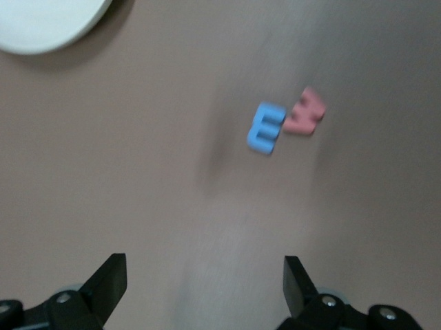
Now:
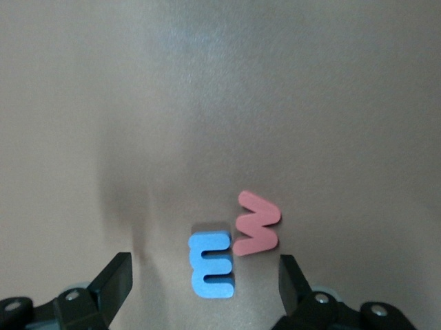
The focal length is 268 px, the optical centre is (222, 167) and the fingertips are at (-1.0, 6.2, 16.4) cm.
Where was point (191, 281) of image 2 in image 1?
[248, 133]
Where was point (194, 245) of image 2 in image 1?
[260, 111]
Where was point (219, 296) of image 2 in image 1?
[260, 150]
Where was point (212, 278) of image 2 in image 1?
[262, 137]
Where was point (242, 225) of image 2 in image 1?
[295, 112]
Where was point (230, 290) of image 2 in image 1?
[269, 149]
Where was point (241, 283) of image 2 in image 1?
[278, 148]
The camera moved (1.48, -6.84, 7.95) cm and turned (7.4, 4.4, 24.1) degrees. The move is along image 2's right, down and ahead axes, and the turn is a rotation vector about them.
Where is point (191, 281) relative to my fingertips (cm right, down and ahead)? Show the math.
In image 1: (248, 133)
Lens distortion: small
With the camera's turn undone = (248, 133) rotated by (-7.4, -4.4, -24.1) degrees = (219, 164)
Parallax in y = 164 - 281 = -117 px
Pixels from centre = 164 - 167 = -3 px
Depth = (focal length * move down - pixels from centre * move ahead) / parallax = (268 * (-6.84) - (-3) * 7.95) / (-117) = (-1833.12 - (-23.85)) / (-117) = -1809.27 / (-117) = 15.5 cm
Right of the camera = (x - centre x) * depth / focal length = (191 - 222) * 15.5 / 268 = -1.8 cm
Down from the camera = (y - centre y) * depth / focal length = (281 - 167) * 15.5 / 268 = 6.6 cm
Offset = (right, down, depth) - fingertips = (-1.8, 6.6, 15.5) - (-1.0, 6.2, 16.4) = (-0.8, 0.4, -0.9) cm
Between the fingers? yes
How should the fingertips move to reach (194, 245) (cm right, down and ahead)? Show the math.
In image 1: (260, 111)
Lens distortion: small
With the camera's turn undone = (260, 111) rotated by (-7.4, -4.4, -24.1) degrees = (221, 140)
Parallax in y = 140 - 245 = -105 px
Pixels from centre = 140 - 167 = -27 px
Depth = (focal length * move down - pixels from centre * move ahead) / parallax = (268 * (-6.84) - (-27) * 7.95) / (-105) = (-1833.12 - (-214.65)) / (-105) = -1618.47 / (-105) = 15.4 cm
Right of the camera = (x - centre x) * depth / focal length = (194 - 222) * 15.4 / 268 = -1.6 cm
Down from the camera = (y - centre y) * depth / focal length = (245 - 167) * 15.4 / 268 = 4.5 cm
Offset = (right, down, depth) - fingertips = (-1.6, 4.5, 15.4) - (-1.0, 6.2, 16.4) = (-0.6, -1.7, -1.0) cm
Between the fingers? no
